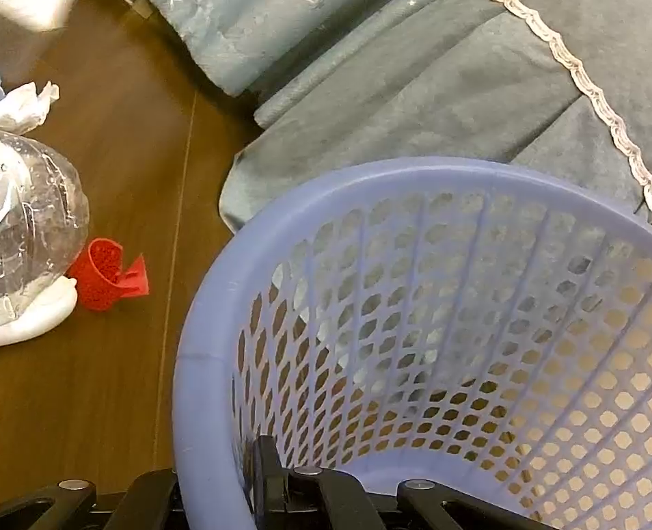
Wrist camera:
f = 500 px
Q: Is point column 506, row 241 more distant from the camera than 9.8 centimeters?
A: Yes.
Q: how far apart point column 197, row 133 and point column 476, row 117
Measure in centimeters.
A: approx 31.1 centimeters
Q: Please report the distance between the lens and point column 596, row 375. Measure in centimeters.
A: About 21.1 centimeters.
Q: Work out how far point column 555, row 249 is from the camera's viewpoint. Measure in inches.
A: I'd say 8.0 inches.
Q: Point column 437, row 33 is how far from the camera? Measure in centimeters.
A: It's 46.8 centimeters away.
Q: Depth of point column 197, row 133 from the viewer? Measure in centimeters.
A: I'd say 55.4 centimeters.
